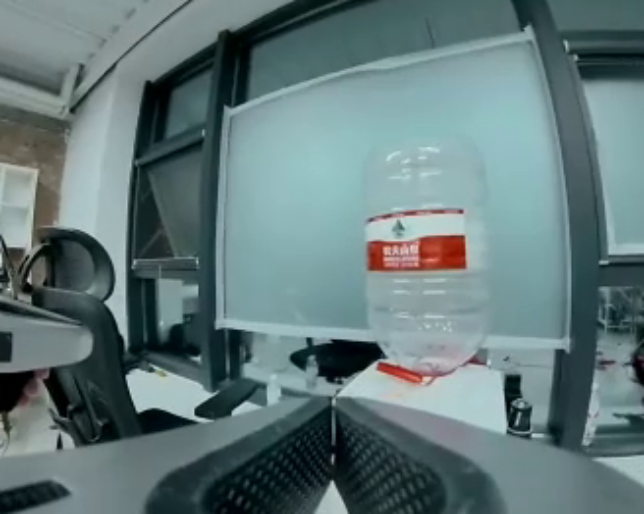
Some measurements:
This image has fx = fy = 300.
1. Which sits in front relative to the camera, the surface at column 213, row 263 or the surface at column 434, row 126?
Looking at the surface at column 213, row 263 and the surface at column 434, row 126, the camera sits closer to the surface at column 434, row 126.
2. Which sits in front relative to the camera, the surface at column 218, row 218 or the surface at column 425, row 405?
Looking at the surface at column 218, row 218 and the surface at column 425, row 405, the camera sits closer to the surface at column 425, row 405.
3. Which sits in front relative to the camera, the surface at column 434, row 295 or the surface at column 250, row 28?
Looking at the surface at column 434, row 295 and the surface at column 250, row 28, the camera sits closer to the surface at column 434, row 295.
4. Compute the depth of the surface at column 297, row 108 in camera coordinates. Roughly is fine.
By my estimate, the surface at column 297, row 108 is 1.3 m from the camera.
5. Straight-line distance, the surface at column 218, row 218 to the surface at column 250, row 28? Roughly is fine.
Measured in 3D, the distance from the surface at column 218, row 218 to the surface at column 250, row 28 is 1.1 m.
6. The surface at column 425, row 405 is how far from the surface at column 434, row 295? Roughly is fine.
A string stretched from the surface at column 434, row 295 to the surface at column 425, row 405 would measure 0.2 m.
